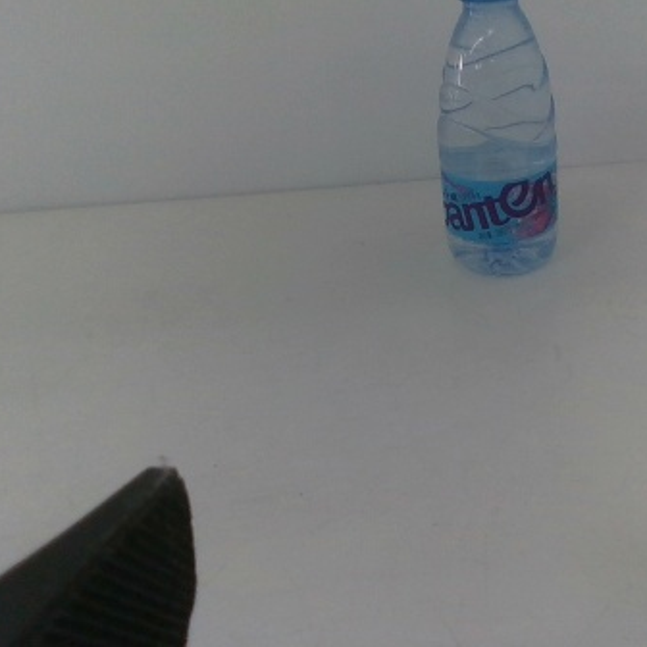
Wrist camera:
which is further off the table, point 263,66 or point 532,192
point 263,66
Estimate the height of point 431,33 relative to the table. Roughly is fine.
10 cm
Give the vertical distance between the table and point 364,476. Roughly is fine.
0 cm
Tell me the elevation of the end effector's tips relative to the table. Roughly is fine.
16 cm
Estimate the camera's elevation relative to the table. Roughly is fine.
25 cm
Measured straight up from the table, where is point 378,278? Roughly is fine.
0 cm
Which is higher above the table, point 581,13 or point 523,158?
point 581,13
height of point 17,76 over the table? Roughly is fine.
10 cm
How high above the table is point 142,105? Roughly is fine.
7 cm
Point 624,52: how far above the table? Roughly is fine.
8 cm
